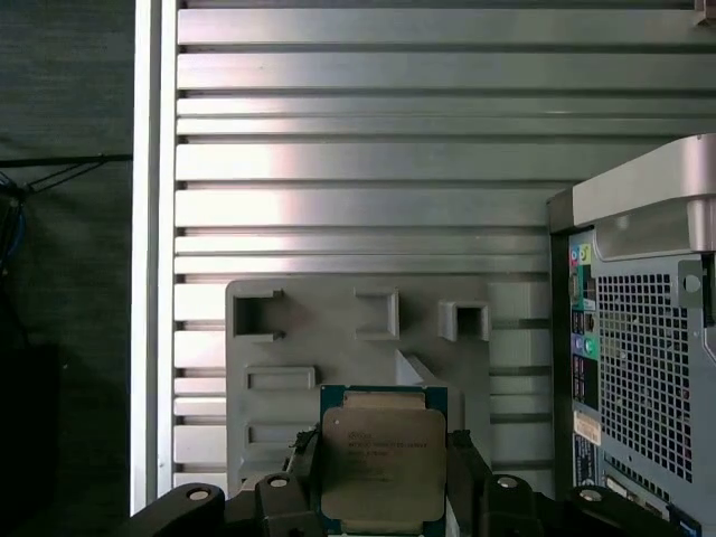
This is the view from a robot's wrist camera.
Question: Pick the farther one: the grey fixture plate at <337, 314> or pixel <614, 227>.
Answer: grey fixture plate at <337, 314>

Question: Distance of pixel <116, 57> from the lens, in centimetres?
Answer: 123.9

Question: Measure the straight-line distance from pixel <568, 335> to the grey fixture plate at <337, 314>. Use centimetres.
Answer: 18.8

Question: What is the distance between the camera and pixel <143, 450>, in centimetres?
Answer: 37.0

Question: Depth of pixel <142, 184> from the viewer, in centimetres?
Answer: 37.7

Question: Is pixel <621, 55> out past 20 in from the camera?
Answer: No

